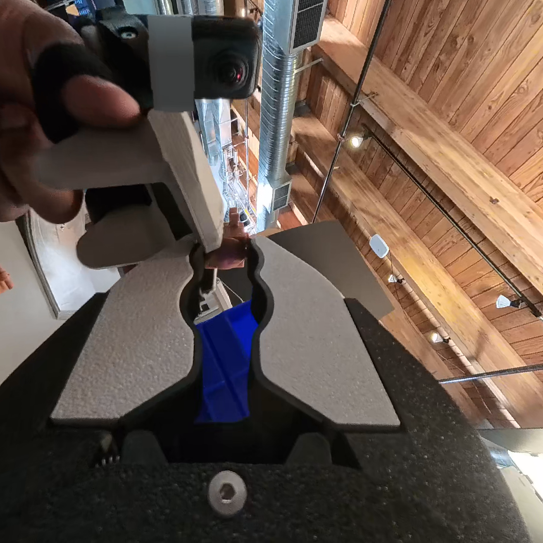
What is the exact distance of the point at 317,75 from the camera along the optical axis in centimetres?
413.3

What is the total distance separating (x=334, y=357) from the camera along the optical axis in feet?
0.264

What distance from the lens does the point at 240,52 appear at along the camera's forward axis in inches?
7.67

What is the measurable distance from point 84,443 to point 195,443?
0.253 metres

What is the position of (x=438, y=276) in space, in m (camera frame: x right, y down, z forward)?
(1.729, 0.043, 3.828)

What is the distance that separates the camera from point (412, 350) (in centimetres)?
475.5

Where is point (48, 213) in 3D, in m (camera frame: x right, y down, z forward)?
(-0.103, -0.026, 0.140)

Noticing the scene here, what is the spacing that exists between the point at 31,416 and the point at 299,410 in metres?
0.052

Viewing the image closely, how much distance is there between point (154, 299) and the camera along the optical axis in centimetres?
8.9

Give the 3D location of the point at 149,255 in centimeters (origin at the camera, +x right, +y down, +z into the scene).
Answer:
(-5.9, -0.8, 15.1)

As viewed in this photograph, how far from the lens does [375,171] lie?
409.4cm

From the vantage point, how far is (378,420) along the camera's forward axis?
69 millimetres

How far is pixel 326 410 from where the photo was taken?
69mm

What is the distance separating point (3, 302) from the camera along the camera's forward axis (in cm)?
18.7

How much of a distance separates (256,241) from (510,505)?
90 mm
